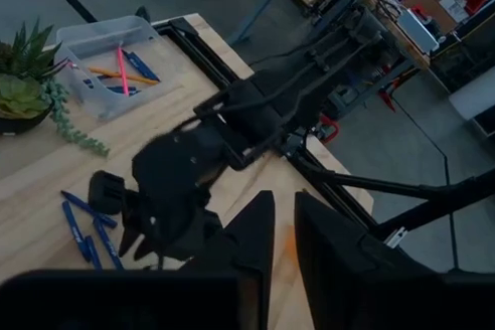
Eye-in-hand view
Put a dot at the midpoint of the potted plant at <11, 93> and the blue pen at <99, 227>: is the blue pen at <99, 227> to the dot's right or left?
right
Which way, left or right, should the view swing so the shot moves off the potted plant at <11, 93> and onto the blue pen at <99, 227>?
right
